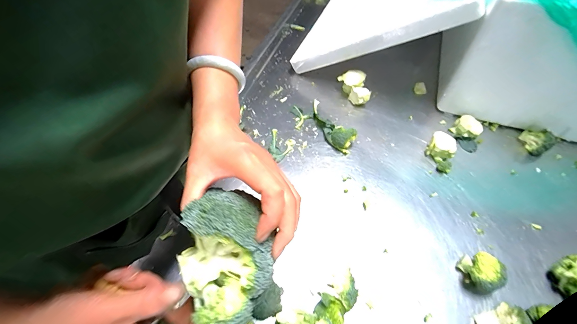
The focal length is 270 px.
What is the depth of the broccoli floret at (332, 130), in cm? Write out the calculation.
Opposite edges: (313, 105), (356, 138)
Physical size ~ 12.0 cm
Size in the image = sqrt((356 - 313)**2 + (138 - 105)**2) = 54 px
Depth = focal length * physical size / size in the image = 270 * 12.0 / 54 = 60.0 cm
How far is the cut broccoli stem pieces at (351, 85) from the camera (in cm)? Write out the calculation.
Opposite edges: (348, 70), (364, 103)
Physical size ~ 9.0 cm
Size in the image = sqrt((364 - 348)**2 + (103 - 70)**2) = 37 px
Depth = focal length * physical size / size in the image = 270 * 9.0 / 37 = 65.7 cm
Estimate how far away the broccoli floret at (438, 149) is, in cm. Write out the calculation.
Opposite edges: (451, 135), (436, 170)
Physical size ~ 7.7 cm
Size in the image = sqrt((451 - 436)**2 + (170 - 135)**2) = 38 px
Depth = focal length * physical size / size in the image = 270 * 7.7 / 38 = 54.7 cm
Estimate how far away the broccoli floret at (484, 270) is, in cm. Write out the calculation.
Opposite edges: (456, 268), (506, 268)
Physical size ~ 7.5 cm
Size in the image = 506 - 456 = 50 px
Depth = focal length * physical size / size in the image = 270 * 7.5 / 50 = 40.5 cm
